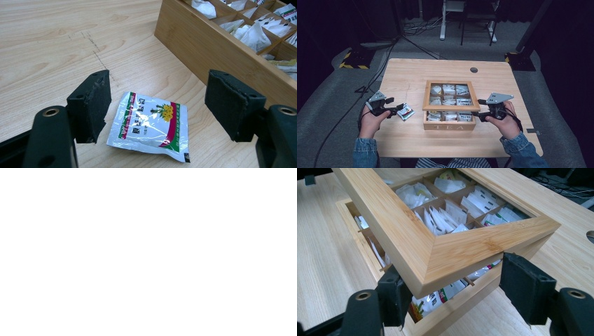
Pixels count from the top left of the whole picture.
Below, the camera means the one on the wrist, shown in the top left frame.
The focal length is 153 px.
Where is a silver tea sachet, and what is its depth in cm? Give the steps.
Location: (151, 127)
Opposite edges: (115, 117), (187, 133)
Span in pixels = √((187 - 115)² + (133 - 117)²) = 74 px
Physical span ≈ 8.1 cm
Depth = focal length · physical span / span in pixels = 153 · 8.1 / 74 = 16.7 cm
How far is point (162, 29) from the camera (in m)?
0.252
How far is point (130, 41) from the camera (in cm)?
25.2
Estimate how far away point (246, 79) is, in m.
0.172
